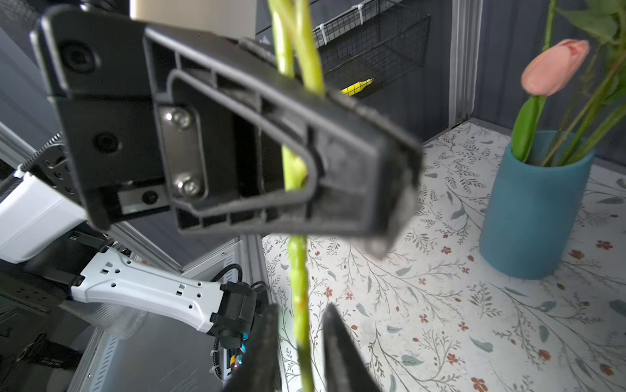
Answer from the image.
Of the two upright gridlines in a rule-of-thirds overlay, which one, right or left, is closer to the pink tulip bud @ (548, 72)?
right

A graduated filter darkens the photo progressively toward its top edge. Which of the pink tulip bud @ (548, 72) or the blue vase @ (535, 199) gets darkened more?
the pink tulip bud

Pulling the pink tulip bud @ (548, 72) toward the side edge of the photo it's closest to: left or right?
right

